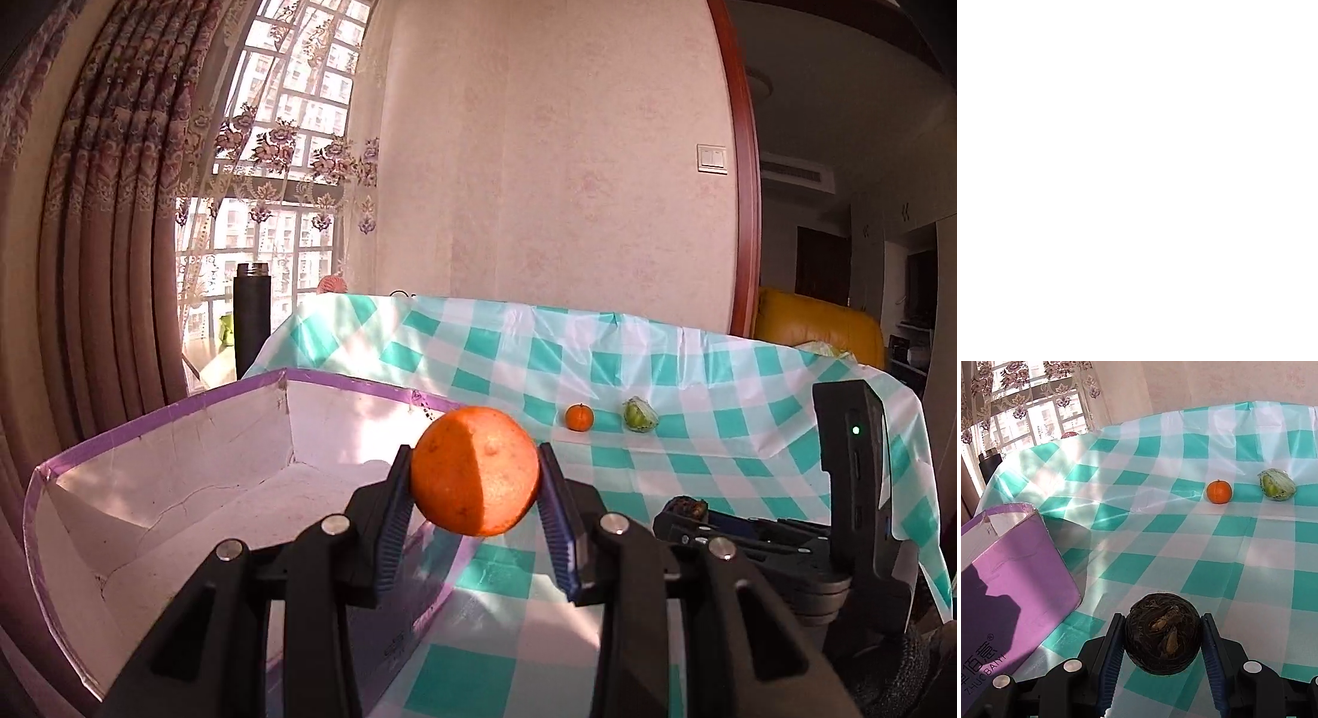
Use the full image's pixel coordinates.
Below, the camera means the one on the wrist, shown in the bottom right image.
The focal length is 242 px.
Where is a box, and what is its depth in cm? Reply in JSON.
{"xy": [965, 615], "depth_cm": 15.0}
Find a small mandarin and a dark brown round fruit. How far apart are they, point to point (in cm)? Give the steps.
Small mandarin: at (1219, 491), depth ≈ 38.7 cm
Dark brown round fruit: at (1162, 639), depth ≈ 10.3 cm
Difference in the image plane ≈ 17.7 cm
Depth difference = 38.7 − 10.3 = 28.4 cm
Straight-line distance = √(difference in the image plane² + depth difference²) = √(17.7² + 28.4²) = 33.5 cm
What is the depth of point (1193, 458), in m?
0.470
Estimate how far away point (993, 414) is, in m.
0.746
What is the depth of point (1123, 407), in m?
0.947
